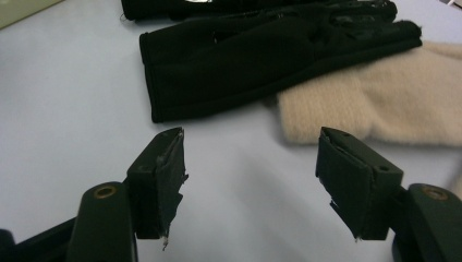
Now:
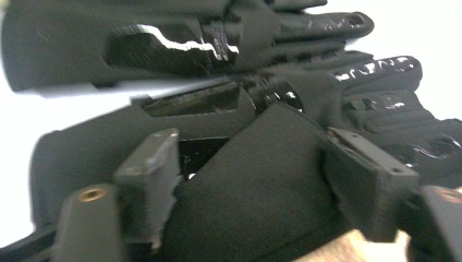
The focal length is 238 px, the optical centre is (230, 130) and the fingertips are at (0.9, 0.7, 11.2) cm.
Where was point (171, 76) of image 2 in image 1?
[217, 9]
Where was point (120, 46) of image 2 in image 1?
out of view
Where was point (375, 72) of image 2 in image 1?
[356, 6]
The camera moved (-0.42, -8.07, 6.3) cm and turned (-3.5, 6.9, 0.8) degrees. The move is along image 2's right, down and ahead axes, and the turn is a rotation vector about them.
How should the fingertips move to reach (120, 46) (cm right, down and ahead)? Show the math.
Match in image 1: out of view, so can't triangulate
Depth by eye ≈ 11.8 cm
Right of the camera = (x − centre x) × depth ÷ focal length = (120 − 230) × 11.8 ÷ 238 = -5.5 cm
Down from the camera = (y − centre y) × depth ÷ focal length = (46 − 130) × 11.8 ÷ 238 = -4.2 cm
Offset = (right, down, depth) − fingertips = (-5.5, -4.2, 11.8) − (0.9, 0.7, 11.2) = (-6.4, -4.9, 0.6) cm
Between the fingers? no
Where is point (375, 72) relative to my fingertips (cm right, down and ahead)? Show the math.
Match in image 1: (356, 6)
Lens distortion: small
With the camera's turn undone = (356, 6) rotated by (3.5, -6.9, -0.8) degrees = (323, -7)
Shift in y = -7 − 72 = -79 px
Pixels from centre = -7 − 130 = -137 px
Depth = (focal length × move down − pixels from centre × move ahead) ÷ shift = (238 × (-8.07) − (-137) × 6.3) ÷ (-79) = (-1920.66 − (-863.1)) ÷ (-79) = -1057.56 ÷ (-79) = 13.4 cm
Right of the camera = (x − centre x) × depth ÷ focal length = (375 − 230) × 13.4 ÷ 238 = 8.2 cm
Down from the camera = (y − centre y) × depth ÷ focal length = (72 − 130) × 13.4 ÷ 238 = -3.3 cm
Offset = (right, down, depth) − fingertips = (8.2, -3.3, 13.4) − (0.9, 0.7, 11.2) = (7.3, -4.0, 2.2) cm
Between the fingers? no
